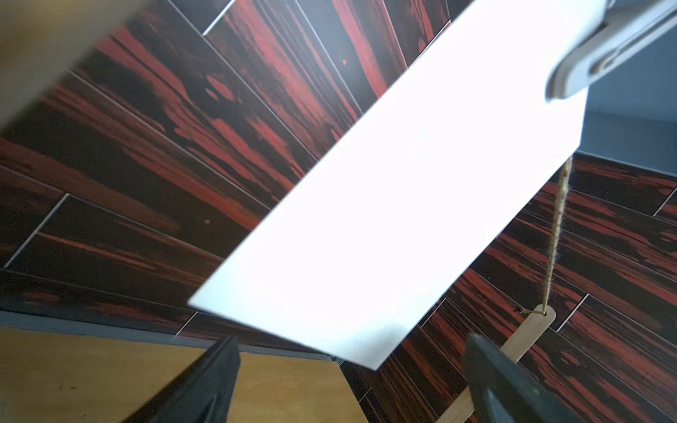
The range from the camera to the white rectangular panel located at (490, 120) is 8 centimeters.
